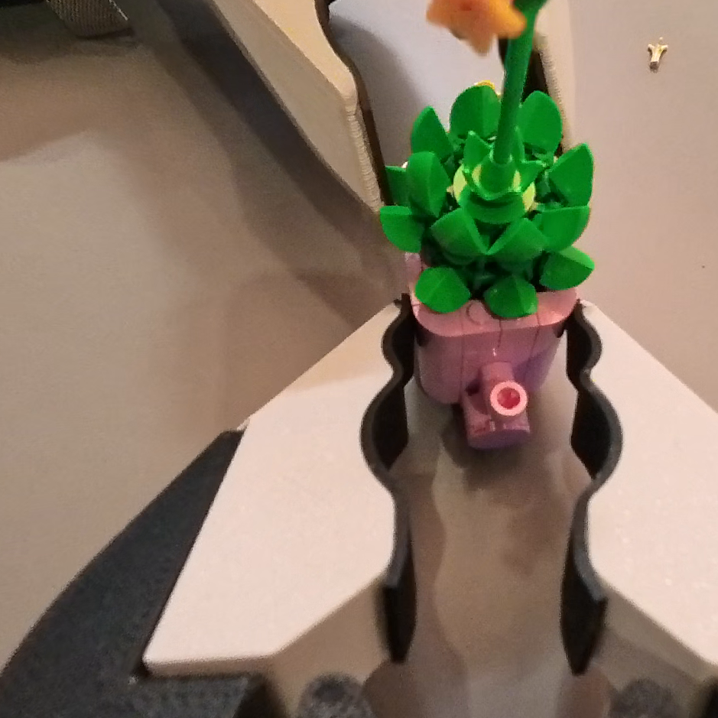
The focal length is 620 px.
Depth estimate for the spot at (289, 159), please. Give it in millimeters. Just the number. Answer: 218
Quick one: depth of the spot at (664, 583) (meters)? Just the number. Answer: 0.064
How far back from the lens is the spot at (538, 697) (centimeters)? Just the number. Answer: 13.8
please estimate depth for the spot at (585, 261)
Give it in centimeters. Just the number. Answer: 11.3
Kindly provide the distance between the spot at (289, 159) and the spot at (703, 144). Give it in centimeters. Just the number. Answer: 14.6
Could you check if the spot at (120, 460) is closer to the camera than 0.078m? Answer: no
